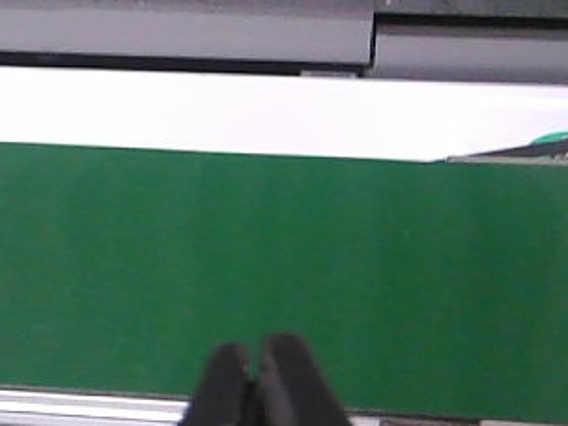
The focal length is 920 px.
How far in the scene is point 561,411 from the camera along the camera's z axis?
339mm

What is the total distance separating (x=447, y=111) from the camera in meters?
0.598

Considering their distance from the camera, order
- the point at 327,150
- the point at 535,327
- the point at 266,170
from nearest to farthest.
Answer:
the point at 535,327 → the point at 266,170 → the point at 327,150

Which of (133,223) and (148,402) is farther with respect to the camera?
(133,223)

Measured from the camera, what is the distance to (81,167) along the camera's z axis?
1.445ft

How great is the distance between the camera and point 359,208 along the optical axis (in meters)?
0.422

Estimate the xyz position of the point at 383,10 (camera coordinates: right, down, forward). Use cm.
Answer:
(6.4, -12.9, 58.2)

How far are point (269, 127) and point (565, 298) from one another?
252mm

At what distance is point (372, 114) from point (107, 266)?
257 mm

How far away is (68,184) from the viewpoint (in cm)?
43.1

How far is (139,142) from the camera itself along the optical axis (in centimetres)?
57.2

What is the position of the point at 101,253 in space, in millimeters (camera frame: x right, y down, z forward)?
(-79, 17, 398)

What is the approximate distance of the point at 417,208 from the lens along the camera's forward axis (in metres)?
0.422

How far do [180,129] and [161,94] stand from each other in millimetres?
44

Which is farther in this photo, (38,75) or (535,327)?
(38,75)

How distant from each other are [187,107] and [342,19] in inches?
4.62

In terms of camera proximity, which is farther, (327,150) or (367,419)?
(327,150)

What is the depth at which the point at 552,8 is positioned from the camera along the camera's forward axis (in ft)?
1.885

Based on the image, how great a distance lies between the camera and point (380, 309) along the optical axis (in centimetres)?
37.6

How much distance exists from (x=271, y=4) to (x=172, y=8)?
0.067 metres

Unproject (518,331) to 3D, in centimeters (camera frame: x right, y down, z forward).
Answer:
(9.1, 4.6, 36.8)

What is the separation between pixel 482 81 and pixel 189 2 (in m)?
0.207

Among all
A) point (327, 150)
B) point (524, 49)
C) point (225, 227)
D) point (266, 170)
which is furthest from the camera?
point (524, 49)
